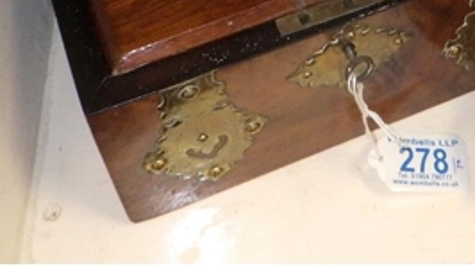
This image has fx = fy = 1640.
camera to the paper tag on string at x=411, y=150 distance pls
Answer in metres. Return JSON. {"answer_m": 0.680}
At what distance from the camera does the point at x=291, y=116 appear? Answer in metres. Return JSON. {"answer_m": 0.661}
Compute the depth of the brass lock plate at x=349, y=56 in camera coordinates. Answer in metres. Return JSON. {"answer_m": 0.645}
what's the real distance the paper tag on string at x=411, y=150 to the brass lock plate at x=349, y=56
Answer in metres. Return JSON. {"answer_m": 0.061}
How far is the point at x=291, y=116 away from the point at x=100, y=54? Answer in metres. Return JSON. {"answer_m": 0.086}
